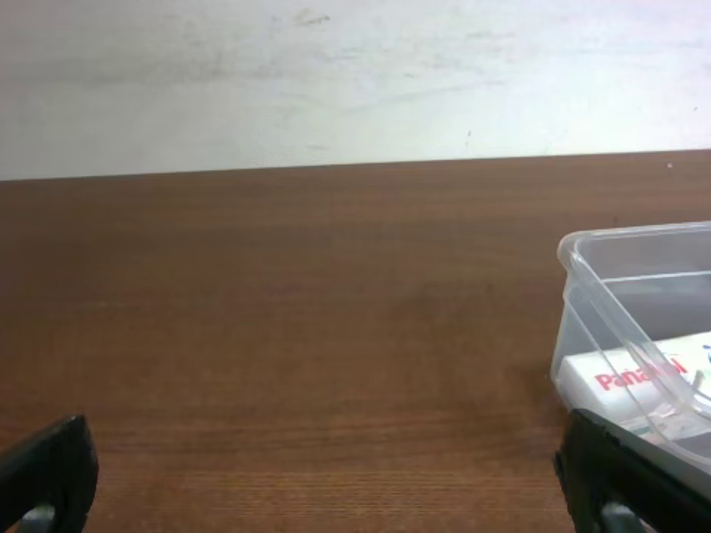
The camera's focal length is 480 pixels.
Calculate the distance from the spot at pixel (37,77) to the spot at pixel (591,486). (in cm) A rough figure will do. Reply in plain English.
Roughly 68 centimeters.
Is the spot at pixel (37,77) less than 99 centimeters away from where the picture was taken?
Yes
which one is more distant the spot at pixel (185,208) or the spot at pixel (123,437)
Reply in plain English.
The farther one is the spot at pixel (185,208).
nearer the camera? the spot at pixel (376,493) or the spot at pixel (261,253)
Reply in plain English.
The spot at pixel (376,493) is in front.
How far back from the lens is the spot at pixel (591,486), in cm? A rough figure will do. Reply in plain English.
Roughly 9 centimeters.
